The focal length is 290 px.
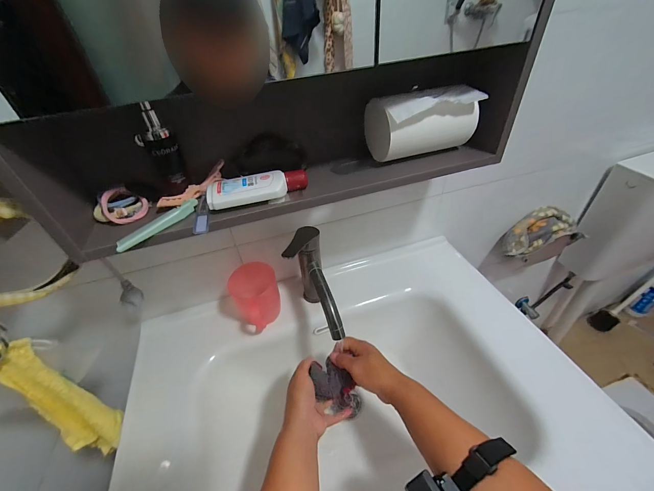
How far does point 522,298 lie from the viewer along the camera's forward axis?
111.7 centimetres

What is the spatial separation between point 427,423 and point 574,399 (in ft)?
0.941

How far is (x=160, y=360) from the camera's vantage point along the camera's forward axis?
548mm

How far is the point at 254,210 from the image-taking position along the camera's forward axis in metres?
0.387

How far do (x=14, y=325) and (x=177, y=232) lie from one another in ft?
1.329

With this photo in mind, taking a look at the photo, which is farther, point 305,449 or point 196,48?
point 196,48

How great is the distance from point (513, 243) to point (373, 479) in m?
0.647

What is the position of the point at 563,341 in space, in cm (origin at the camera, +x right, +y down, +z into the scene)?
(115.0, 46.9, 141.1)

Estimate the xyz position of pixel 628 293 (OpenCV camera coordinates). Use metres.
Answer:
(1.441, 0.229, 1.387)

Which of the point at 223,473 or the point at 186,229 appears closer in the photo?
the point at 186,229

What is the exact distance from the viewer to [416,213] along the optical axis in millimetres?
653

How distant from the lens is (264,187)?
37.9cm

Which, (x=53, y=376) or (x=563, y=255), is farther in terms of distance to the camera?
(x=563, y=255)

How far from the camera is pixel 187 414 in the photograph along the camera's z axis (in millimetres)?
478

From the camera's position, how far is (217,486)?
421 mm

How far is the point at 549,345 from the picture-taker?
0.505 meters

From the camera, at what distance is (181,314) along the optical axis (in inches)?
24.25

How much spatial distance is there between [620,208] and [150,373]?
4.081 ft

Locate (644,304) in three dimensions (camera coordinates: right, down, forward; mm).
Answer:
(1528, 284, 1397)

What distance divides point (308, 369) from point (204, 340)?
24.4 cm

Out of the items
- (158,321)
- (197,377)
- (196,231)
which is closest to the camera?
(196,231)

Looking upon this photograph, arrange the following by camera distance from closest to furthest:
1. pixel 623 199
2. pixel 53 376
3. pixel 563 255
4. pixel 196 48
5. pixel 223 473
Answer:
pixel 53 376
pixel 223 473
pixel 196 48
pixel 623 199
pixel 563 255

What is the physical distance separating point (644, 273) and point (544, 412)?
125.7 cm
